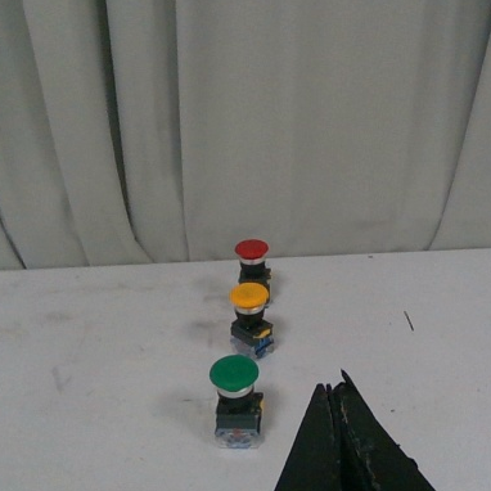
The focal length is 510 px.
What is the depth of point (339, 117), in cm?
58.9
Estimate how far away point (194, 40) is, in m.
0.53
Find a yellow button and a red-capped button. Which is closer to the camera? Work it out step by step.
Yellow button: pixel (248, 294), depth ≈ 49.6 cm
Red-capped button: pixel (248, 249), depth ≈ 57.6 cm
Comparison: 49.6 < 57.6
Closer to the camera: yellow button
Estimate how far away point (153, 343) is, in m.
0.56
